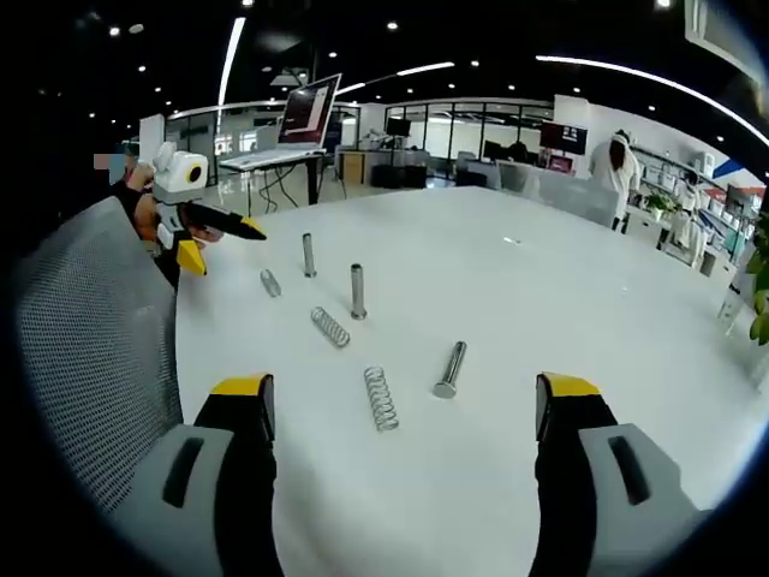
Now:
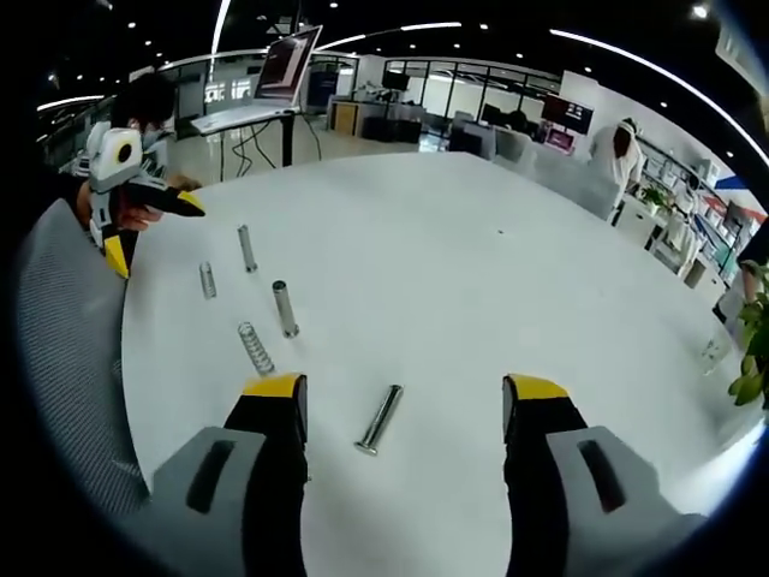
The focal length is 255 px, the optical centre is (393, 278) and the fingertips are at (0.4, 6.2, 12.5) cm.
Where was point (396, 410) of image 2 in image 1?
[463, 360]
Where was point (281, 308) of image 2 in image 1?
[355, 290]
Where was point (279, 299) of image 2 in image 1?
[354, 280]
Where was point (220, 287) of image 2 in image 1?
[284, 288]
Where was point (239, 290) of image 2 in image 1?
[303, 290]
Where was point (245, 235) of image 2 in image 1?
[308, 241]
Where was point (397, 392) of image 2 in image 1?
[462, 347]
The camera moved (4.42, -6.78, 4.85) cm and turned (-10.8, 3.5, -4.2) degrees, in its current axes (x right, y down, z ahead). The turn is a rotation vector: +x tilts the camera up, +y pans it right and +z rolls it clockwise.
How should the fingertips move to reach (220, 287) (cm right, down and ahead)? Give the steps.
Same point in image 1: (284, 288)
Lens distortion: significant, but it mostly cancels in the depth
Corrected for the turn = (284, 288) rotated by (10.8, -3.5, 4.2) degrees = (265, 230)
Shift in y = 230 - 287 = -57 px
Pixels from centre = 230 - 278 = -48 px
Depth = (focal length × move down - pixels from centre × move ahead) / shift = (255 × (-6.78) - (-48) × 4.85) / (-57) = (-1728.9 - (-232.8)) / (-57) = -1496.1 / (-57) = 26.2 cm
Right of the camera ≈ -21.3 cm
Down from the camera ≈ 1.2 cm
Offset = (right, down, depth) - fingertips = (-21.3, 1.2, 26.2) - (0.4, 6.2, 12.5) = (-21.7, -5.0, 13.7) cm
Would the fingertips close on that exact spot? no
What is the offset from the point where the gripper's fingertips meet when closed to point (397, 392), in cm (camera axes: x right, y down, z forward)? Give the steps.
Same point in image 1: (462, 347)
Lens distortion: small
Corrected for the turn = (462, 347) rotated by (10.8, -3.5, 4.2) degrees = (440, 301)
Shift in y = 301 - 392 = -91 px
Pixels from centre = 301 - 278 = 23 px
Depth = (focal length × move down - pixels from centre × move ahead) / shift = (255 × (-6.78) - 23 × 4.85) / (-91) = (-1728.9 - 111.55) / (-91) = -1840.45 / (-91) = 20.2 cm
Right of the camera ≈ 0.3 cm
Down from the camera ≈ 9.7 cm
Offset = (right, down, depth) - fingertips = (0.3, 9.7, 20.2) - (0.4, 6.2, 12.5) = (-0.1, 3.5, 7.7) cm
Would the fingertips close on that exact spot? no
